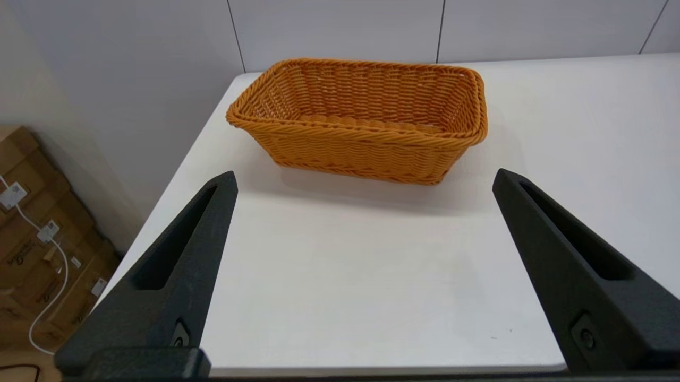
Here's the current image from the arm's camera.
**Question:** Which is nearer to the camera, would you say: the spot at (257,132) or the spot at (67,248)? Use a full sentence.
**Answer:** Of the spot at (67,248) and the spot at (257,132), the one nearer the lens is the spot at (257,132).

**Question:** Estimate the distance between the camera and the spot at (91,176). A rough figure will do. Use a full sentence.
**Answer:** The spot at (91,176) is at a depth of 0.96 m.

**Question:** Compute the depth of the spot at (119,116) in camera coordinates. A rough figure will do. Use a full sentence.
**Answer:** The spot at (119,116) is at a depth of 0.80 m.

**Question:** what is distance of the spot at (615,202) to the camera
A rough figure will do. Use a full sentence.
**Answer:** The distance from the camera to the spot at (615,202) is 0.39 m.

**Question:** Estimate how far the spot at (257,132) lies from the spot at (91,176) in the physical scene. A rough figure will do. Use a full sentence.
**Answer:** Going straight from the spot at (91,176) to the spot at (257,132) covers 0.84 m.

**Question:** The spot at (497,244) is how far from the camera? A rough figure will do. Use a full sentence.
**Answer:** From where the picture was taken, the spot at (497,244) is about 0.36 m away.

